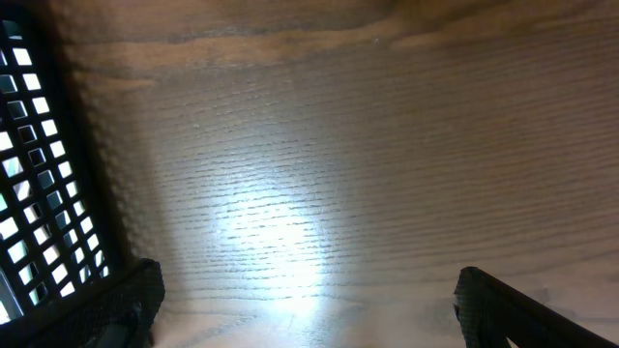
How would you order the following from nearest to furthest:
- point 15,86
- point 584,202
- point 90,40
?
point 15,86, point 90,40, point 584,202

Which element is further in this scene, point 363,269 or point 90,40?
point 363,269

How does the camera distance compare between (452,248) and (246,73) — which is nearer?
(246,73)

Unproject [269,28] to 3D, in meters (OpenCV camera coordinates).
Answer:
(-0.021, -0.081, 0.175)

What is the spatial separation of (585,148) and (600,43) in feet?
0.20

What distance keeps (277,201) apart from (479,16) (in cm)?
16.0

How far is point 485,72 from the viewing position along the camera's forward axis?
179 mm

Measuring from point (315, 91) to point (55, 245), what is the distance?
16.8 cm

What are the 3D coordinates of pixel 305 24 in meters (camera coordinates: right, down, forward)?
(-0.001, -0.082, 0.173)

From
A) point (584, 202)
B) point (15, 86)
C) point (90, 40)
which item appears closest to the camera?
point (15, 86)

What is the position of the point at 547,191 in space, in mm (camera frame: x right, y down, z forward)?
(157, 13, 202)

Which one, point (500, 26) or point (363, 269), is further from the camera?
point (363, 269)

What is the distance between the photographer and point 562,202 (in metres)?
0.20

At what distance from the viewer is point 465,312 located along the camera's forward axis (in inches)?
3.53

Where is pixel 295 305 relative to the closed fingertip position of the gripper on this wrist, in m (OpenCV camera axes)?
(-0.008, 0.068, 0.146)

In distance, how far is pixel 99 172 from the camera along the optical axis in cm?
20.7

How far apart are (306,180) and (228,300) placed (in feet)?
0.38

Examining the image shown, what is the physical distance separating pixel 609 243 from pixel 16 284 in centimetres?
34.9

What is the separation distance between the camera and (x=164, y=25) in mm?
175

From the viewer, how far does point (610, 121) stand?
0.19 metres

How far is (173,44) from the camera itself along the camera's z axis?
0.18 metres

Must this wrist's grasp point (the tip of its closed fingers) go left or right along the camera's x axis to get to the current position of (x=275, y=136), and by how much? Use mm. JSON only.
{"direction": "left", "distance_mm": 19}

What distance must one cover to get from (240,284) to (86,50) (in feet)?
0.60

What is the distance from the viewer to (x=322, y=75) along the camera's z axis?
182 millimetres

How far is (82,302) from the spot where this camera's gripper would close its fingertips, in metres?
0.06

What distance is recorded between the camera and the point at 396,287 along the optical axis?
23.2 centimetres

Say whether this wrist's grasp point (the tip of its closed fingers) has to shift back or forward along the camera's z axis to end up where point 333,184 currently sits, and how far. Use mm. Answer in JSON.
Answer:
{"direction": "forward", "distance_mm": 111}
